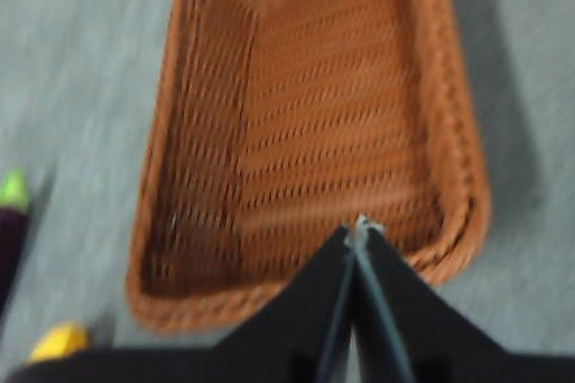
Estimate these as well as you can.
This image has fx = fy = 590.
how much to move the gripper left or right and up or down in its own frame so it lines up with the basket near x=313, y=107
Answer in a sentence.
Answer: The gripper should go 3 cm to the left and 6 cm down.
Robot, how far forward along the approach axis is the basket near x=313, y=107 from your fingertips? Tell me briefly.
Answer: Around 25 cm to go.
